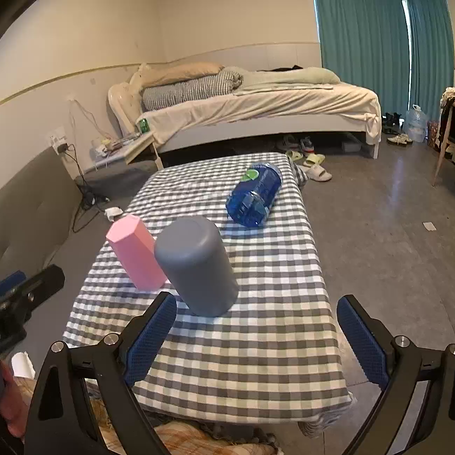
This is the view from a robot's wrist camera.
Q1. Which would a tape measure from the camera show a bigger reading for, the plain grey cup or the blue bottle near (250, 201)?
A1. the blue bottle

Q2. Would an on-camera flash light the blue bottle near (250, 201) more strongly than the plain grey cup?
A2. no

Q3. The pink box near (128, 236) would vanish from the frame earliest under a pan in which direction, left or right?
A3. right

